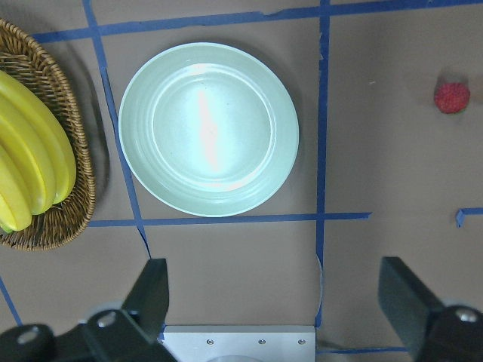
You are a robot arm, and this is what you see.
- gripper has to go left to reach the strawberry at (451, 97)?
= No.
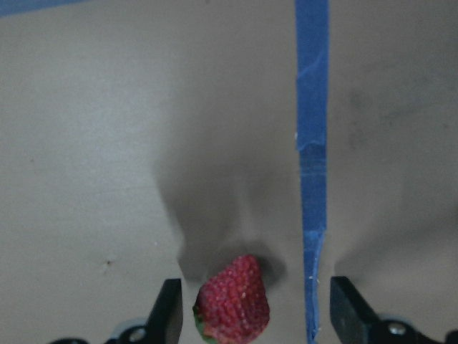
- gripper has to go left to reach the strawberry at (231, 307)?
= Yes.
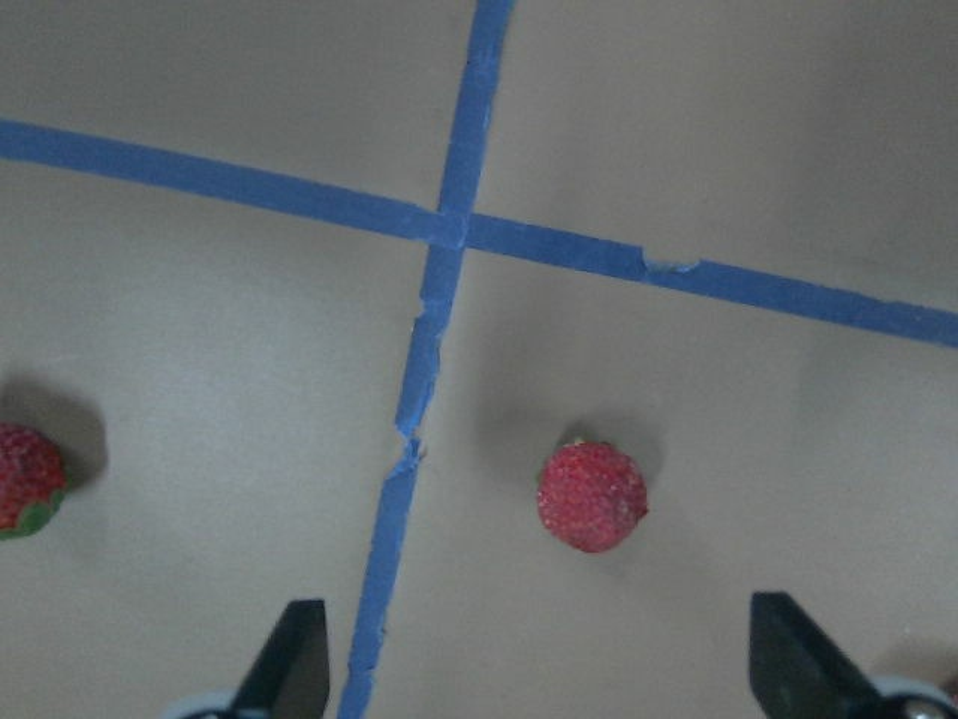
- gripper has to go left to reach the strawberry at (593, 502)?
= No.
